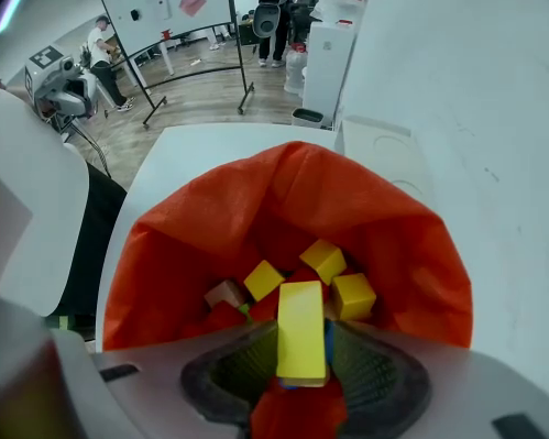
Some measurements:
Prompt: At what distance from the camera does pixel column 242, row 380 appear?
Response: 5.8 centimetres

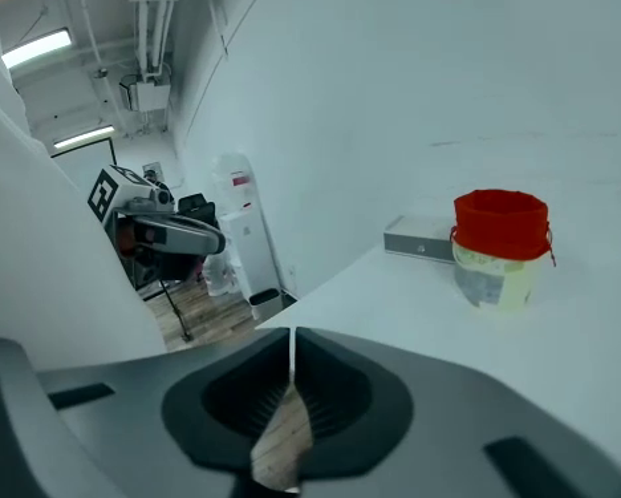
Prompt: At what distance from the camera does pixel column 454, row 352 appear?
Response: 27.1 centimetres

